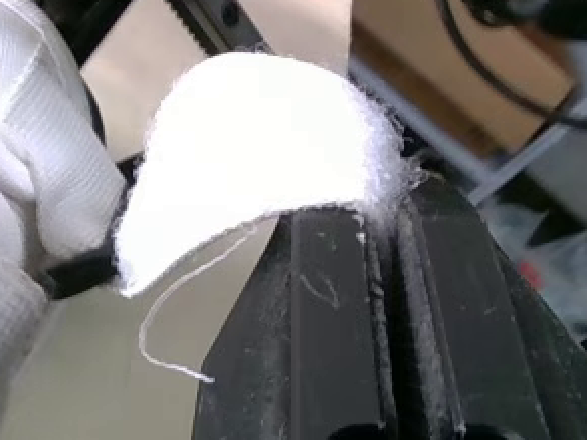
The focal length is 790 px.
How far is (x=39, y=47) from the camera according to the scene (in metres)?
0.12

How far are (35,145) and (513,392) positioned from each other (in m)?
0.07

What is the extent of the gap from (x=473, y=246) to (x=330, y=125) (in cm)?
2.3

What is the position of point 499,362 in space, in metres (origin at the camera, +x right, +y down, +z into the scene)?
(0.016, 0.011, 0.064)

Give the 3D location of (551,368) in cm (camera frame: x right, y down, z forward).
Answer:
(2.2, 1.2, 6.8)

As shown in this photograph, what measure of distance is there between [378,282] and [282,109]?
2.7 centimetres

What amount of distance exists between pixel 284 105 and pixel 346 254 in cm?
2.6

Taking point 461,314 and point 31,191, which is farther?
point 31,191

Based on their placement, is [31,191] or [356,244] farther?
[31,191]

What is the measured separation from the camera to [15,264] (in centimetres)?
9.8

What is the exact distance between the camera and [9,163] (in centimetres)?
10.4

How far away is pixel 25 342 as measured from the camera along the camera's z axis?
97 millimetres

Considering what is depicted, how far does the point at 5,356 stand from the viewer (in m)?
0.09

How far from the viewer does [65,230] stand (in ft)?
0.38

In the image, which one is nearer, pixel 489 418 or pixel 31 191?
pixel 489 418

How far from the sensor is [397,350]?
0.238ft

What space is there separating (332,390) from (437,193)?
30mm

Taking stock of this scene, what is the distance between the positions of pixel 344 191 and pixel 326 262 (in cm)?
1.1

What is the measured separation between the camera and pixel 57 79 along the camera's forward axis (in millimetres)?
121

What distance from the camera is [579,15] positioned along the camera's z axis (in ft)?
1.04

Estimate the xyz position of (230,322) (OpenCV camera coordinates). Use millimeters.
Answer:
(-6, 9, 74)
